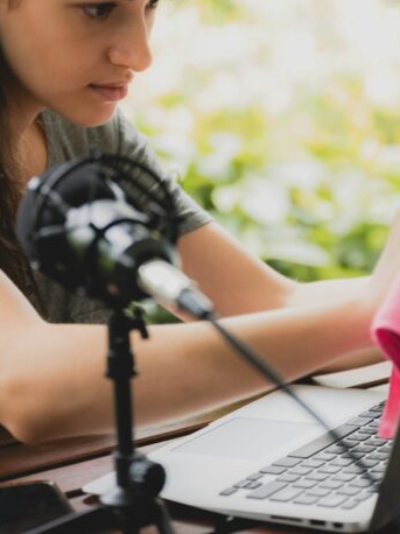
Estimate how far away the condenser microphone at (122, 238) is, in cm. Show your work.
Edge pixels: (28, 184), (211, 311)
Real span parallel to the image plane ≈ 14.6 cm
Span in pixels = sqrt((211 - 28)^2 + (311 - 184)^2) = 223 px
Focal length ≈ 2120 px
Depth = focal length * real span / span in pixels = 2120 * 14.6 / 223 = 138.8 cm
